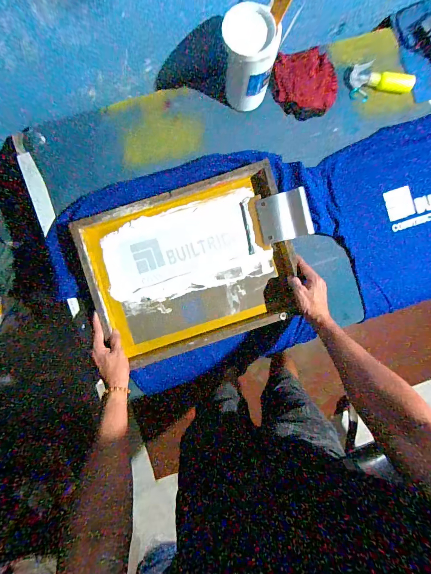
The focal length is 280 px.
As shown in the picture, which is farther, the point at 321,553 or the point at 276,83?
the point at 276,83

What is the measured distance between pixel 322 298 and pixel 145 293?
39.3cm

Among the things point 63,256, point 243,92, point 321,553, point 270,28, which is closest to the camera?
point 321,553

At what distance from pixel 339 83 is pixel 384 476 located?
79.5 cm

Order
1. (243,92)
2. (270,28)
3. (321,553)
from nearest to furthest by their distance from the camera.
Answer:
(321,553) → (270,28) → (243,92)

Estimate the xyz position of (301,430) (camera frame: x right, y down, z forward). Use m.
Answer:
(0.187, 0.313, 0.619)

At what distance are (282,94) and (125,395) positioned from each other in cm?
75.3

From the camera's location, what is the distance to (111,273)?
0.665m

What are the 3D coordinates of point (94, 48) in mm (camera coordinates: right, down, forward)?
(-244, -482, 576)

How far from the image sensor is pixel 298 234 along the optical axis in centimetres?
60.7

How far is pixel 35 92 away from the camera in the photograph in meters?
0.575

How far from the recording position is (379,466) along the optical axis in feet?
1.341

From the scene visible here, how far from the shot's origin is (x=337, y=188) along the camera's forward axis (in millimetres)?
672

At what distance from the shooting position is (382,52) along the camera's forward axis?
0.720 m

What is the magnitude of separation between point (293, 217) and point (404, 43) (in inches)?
21.64

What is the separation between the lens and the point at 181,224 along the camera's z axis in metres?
0.662

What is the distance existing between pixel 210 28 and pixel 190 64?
0.249 feet

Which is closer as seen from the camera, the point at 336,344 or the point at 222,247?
the point at 336,344

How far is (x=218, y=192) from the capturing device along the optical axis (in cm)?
65.9

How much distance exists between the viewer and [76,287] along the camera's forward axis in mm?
685

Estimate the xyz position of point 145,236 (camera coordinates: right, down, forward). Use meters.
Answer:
(-0.164, -0.118, 0.664)

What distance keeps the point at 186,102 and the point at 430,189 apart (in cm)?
62.9

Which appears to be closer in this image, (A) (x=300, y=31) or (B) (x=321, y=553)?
(B) (x=321, y=553)
